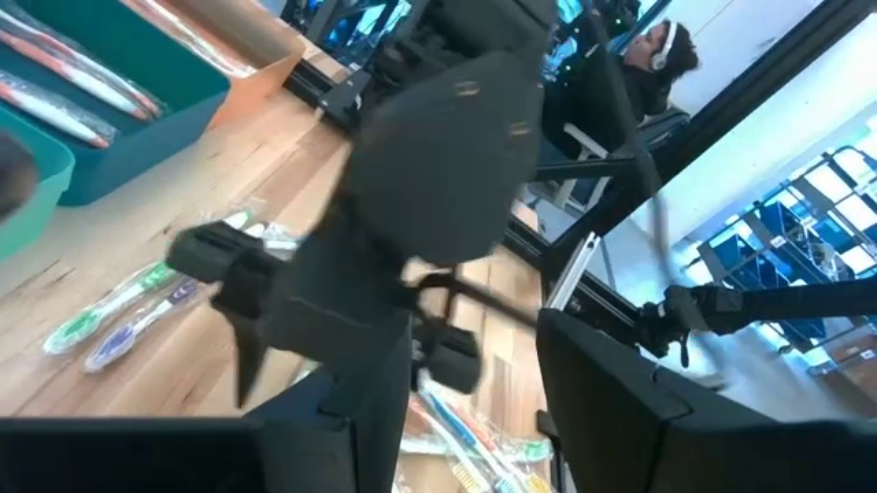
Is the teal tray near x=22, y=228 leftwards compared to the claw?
yes
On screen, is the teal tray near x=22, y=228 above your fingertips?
Yes.
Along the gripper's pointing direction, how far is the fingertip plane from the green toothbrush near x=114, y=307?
I'd say 168 millimeters.
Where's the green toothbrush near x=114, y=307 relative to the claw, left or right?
Left!
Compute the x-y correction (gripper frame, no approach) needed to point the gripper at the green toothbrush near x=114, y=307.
Shift 231 millimeters left and 82 millimeters down.
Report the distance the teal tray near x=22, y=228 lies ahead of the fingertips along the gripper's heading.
165 millimeters more.
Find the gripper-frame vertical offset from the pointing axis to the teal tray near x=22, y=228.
It's 25 millimeters down in the gripper's frame.
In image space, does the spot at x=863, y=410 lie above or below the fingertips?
The spot at x=863, y=410 appears below the fingertips in the shot.
